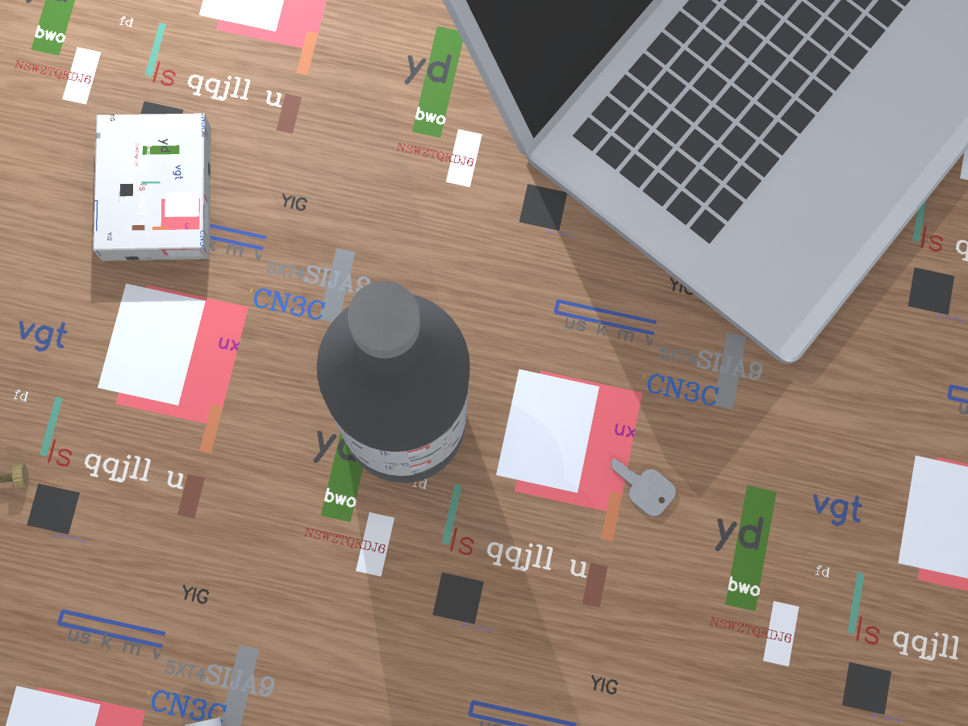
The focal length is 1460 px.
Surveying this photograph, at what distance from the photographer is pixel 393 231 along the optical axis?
92.9cm

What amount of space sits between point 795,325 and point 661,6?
22.6 centimetres

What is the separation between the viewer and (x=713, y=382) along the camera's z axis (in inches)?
36.07

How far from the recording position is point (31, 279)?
91.8 centimetres

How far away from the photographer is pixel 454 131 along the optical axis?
94.3cm

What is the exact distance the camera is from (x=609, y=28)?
92.1 centimetres

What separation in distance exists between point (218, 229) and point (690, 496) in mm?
341

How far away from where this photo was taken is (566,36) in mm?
893

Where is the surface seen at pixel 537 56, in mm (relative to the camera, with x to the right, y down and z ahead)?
(32, -185, 882)

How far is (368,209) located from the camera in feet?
3.057

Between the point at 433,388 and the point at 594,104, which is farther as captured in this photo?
the point at 594,104

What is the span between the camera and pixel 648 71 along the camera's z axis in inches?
37.01

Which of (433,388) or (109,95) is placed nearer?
(433,388)

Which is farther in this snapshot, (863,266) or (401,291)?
(863,266)

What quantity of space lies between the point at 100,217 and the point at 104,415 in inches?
4.82

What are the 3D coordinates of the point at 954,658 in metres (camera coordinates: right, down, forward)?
(0.286, 0.180, 0.888)

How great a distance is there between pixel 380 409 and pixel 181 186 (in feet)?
0.934
